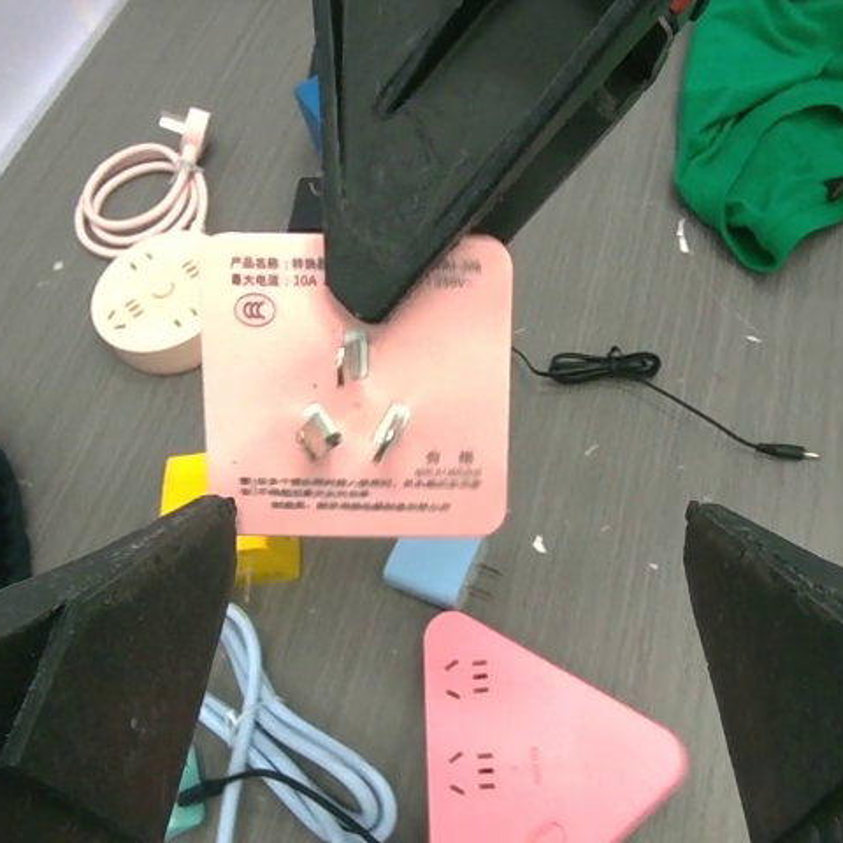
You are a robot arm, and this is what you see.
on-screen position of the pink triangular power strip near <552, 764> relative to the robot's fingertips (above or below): below
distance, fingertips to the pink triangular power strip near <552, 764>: 22.9 cm
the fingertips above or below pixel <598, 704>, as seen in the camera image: above
